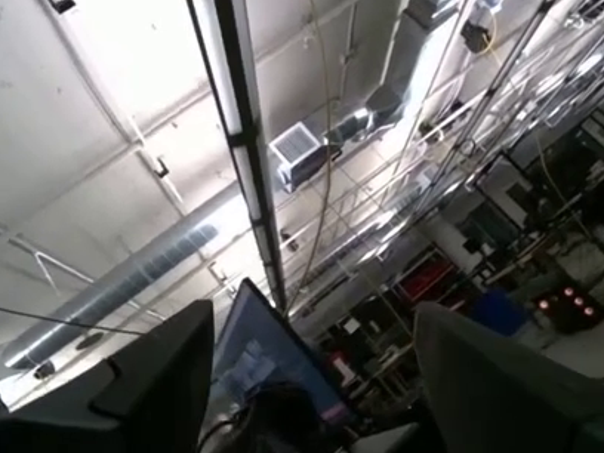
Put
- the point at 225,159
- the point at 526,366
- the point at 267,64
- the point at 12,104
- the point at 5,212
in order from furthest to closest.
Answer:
1. the point at 225,159
2. the point at 267,64
3. the point at 5,212
4. the point at 12,104
5. the point at 526,366

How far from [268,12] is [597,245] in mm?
4037

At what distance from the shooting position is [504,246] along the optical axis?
5215mm

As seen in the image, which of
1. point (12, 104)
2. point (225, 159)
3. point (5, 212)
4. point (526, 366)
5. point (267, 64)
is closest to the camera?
point (526, 366)

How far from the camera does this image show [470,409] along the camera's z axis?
0.083 meters

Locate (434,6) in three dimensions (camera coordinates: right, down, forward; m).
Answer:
(0.977, -1.635, 3.668)

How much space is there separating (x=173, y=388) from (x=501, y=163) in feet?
19.587

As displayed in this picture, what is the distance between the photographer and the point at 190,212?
160.82 inches

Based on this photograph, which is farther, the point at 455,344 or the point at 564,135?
the point at 564,135

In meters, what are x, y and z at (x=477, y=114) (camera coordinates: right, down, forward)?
(1.960, -1.254, 5.558)

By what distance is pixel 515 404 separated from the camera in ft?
0.229

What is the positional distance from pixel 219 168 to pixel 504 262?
124.90 inches

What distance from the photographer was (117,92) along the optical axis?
268.9cm

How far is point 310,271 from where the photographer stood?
5.551 meters

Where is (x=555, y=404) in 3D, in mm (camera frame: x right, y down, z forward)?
(33, 23, 63)

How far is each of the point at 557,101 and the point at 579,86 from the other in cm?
29.2

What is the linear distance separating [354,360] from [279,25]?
344.1 cm

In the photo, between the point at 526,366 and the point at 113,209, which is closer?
the point at 526,366

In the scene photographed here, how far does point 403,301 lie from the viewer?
5.297m

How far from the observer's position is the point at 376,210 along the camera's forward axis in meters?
5.686

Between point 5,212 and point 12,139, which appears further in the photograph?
point 5,212

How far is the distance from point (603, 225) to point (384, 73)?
2723 millimetres

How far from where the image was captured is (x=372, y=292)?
17.719 ft
